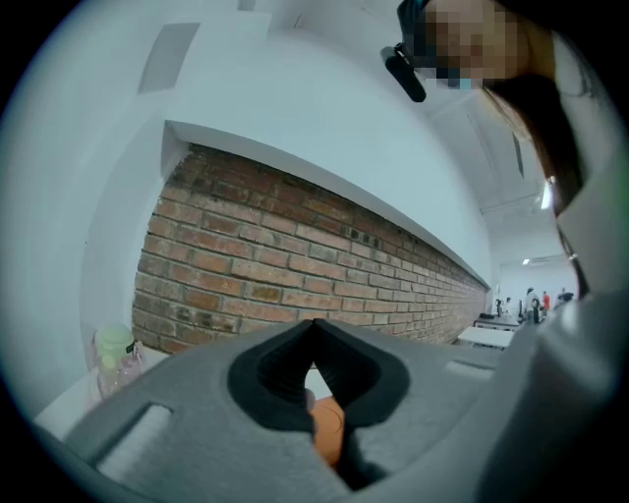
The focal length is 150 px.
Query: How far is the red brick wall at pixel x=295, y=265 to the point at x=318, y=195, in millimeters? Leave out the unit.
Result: 294
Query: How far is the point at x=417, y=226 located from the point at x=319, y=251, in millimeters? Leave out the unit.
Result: 500
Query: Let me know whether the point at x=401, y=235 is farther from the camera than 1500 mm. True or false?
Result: false
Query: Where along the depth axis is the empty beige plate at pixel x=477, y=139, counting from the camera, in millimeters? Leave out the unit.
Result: not in frame
